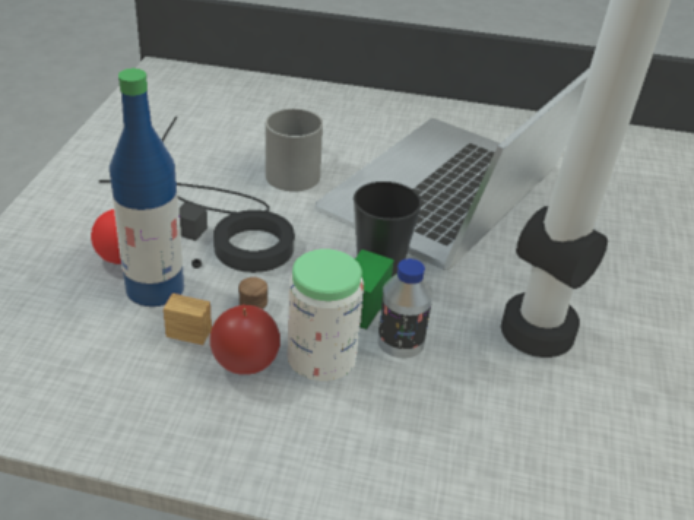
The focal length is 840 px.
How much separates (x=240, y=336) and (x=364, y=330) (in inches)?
7.20

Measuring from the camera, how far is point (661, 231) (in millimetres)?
1247

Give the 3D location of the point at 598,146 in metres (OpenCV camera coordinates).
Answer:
(0.253, -0.114, 0.871)

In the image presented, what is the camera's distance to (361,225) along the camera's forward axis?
3.507 ft

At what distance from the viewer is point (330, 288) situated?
0.890 m

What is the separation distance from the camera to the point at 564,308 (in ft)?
3.303

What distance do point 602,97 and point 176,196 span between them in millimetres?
480

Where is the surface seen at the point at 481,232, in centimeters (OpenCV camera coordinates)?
(18.5, -3.7, 118.0)

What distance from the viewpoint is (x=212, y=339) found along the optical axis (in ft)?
3.093

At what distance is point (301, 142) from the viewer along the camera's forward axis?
1219 mm

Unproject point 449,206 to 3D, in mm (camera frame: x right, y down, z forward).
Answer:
(148, -78, 1242)

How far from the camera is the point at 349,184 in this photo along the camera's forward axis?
1.273 meters

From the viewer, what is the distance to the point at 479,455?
0.906m

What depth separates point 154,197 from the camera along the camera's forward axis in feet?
3.127

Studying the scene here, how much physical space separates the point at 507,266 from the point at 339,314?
0.345m

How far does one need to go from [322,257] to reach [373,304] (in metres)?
0.134
